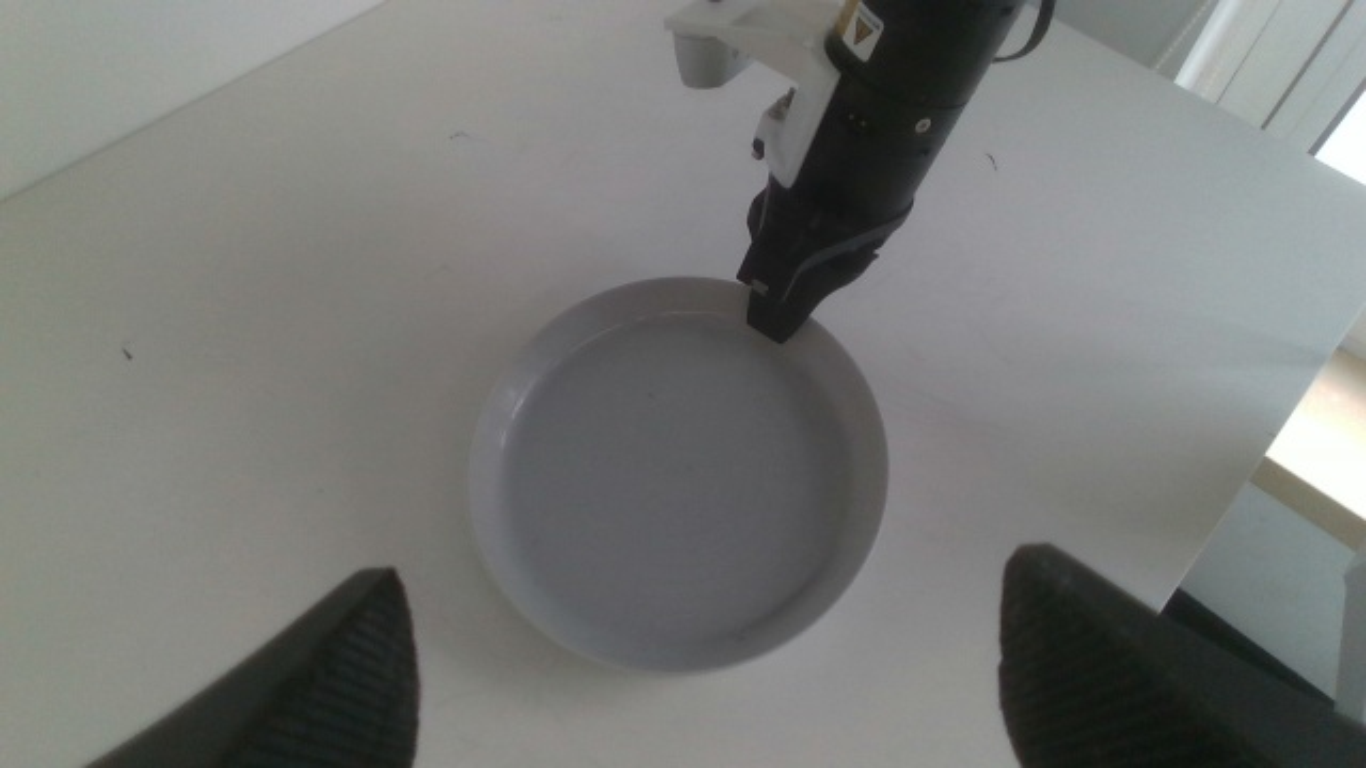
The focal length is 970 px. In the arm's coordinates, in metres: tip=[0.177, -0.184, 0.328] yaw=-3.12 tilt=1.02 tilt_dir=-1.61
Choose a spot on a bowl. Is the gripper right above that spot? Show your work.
Bowl: pixel (673, 470)
Going straight down, the gripper lands: below the image
Gap right in the image: about 0.017 m
Gap up in the image: about 0.206 m
Image right, in the arm's axes = (cos(yaw), sin(yaw)) = (cos(-3.12), sin(-3.12)) = (-1.000, -0.022)
Image up, in the arm's axes = (-sin(yaw), cos(yaw)) = (0.022, -1.000)
Move = gap right * image right + gap up * image up = 0.017 * (-1.000, -0.022) + 0.206 * (0.022, -1.000) = (-0.012, -0.206) m
Goal = tip + move = (0.177, -0.184) + (-0.012, -0.206) = (0.165, -0.390) m
Distance to move = sqrt((-0.012)^2 + (-0.206)^2) = 0.206 m
Lined up (within 0.02 m)? 0.206 >= 0.02, so no
